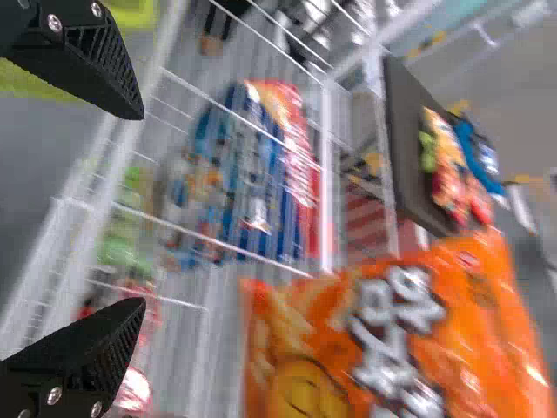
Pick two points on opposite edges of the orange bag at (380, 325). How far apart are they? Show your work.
Actual size: about 21.0 cm
Edges: (248, 329), (529, 322)
Apparent size = sqrt((529 - 248)^2 + (329 - 322)^2) = 281 px
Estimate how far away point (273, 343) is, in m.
0.27
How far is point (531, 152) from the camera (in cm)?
185.8
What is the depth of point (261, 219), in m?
0.43
